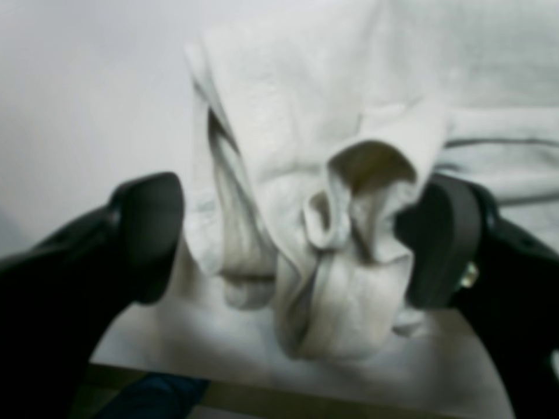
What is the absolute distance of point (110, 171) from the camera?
0.442 ft

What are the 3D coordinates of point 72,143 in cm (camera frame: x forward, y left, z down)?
(13.4, 8.6, -2.7)

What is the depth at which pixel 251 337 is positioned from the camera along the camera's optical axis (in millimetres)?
149

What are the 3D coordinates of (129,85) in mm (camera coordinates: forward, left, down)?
(119, 55, -46)

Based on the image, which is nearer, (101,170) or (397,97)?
(397,97)

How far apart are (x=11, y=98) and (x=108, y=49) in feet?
0.174

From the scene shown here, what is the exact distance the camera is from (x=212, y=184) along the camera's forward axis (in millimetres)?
99

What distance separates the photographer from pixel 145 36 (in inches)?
4.38

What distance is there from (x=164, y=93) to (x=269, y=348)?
0.389 ft

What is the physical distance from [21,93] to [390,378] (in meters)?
0.197

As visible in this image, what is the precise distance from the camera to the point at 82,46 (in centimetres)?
11.8

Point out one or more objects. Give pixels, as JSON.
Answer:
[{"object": "t-shirt", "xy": [321, 174]}]

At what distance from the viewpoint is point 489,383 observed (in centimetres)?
12.5

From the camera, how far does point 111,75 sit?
12.0 cm

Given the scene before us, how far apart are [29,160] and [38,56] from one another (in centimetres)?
4.6

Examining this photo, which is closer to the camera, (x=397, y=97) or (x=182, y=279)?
(x=397, y=97)

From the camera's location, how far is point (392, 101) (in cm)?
9.0
